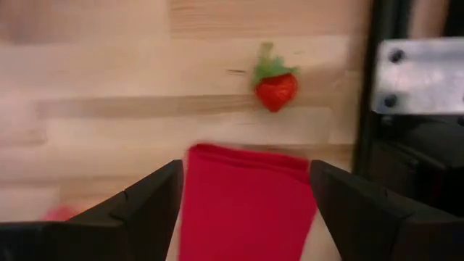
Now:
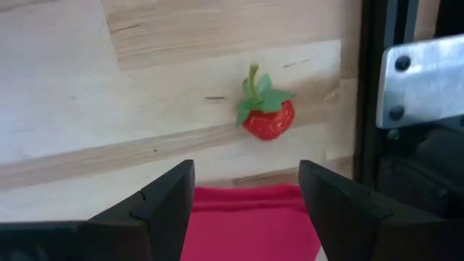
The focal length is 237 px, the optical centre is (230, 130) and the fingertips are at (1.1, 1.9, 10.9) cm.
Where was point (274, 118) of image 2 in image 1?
[279, 84]
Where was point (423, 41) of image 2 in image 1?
[416, 39]
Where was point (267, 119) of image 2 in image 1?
[273, 85]
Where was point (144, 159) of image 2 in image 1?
[169, 113]
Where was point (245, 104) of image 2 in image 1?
[258, 72]
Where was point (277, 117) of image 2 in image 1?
[281, 85]
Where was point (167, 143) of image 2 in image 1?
[190, 103]
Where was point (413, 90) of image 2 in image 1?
[407, 81]
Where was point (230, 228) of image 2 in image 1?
[233, 184]
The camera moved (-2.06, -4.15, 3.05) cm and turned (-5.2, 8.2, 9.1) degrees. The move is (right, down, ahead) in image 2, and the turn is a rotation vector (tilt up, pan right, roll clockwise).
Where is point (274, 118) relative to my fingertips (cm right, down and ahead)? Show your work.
Match in image 1: (279, 84)
Lens distortion: small
Corrected for the turn = (279, 84) rotated by (5.2, -8.2, -9.1) degrees = (236, 58)
Disparity in y = 58 - 118 = -60 px
Pixels from centre = 58 - 130 = -72 px
Depth = (focal length · move down - pixels from centre · move ahead) / disparity = (237 · (-4.15) - (-72) · 3.05) / (-60) = (-983.55 - (-219.6)) / (-60) = -763.95 / (-60) = 12.7 cm
Right of the camera = (x - centre x) · depth / focal length = (274 - 230) · 12.7 / 237 = 2.4 cm
Down from the camera = (y - centre y) · depth / focal length = (118 - 130) · 12.7 / 237 = -0.6 cm
Offset = (right, down, depth) - fingertips = (2.4, -0.6, 12.7) - (1.1, 1.9, 10.9) = (1.3, -2.5, 1.8) cm
Is that point where the fingertips would close? no
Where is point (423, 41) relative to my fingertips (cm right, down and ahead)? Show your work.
Match in image 1: (416, 39)
Lens distortion: small
Corrected for the turn = (416, 39) rotated by (5.2, -8.2, -9.1) degrees = (356, -2)
Disparity in x = 356 - 423 = -67 px
Pixels from centre = 356 - 230 = 126 px
Depth = (focal length · move right - pixels from centre · move ahead) / disparity = (237 · (-2.06) - 126 · 3.05) / (-67) = (-488.22 - 384.3) / (-67) = -872.52 / (-67) = 13.0 cm
Right of the camera = (x - centre x) · depth / focal length = (423 - 230) · 13.0 / 237 = 10.6 cm
Down from the camera = (y - centre y) · depth / focal length = (41 - 130) · 13.0 / 237 = -4.9 cm
Offset = (right, down, depth) - fingertips = (10.6, -4.9, 13.0) - (1.1, 1.9, 10.9) = (9.5, -6.8, 2.1) cm
Is that point where the fingertips would close? no
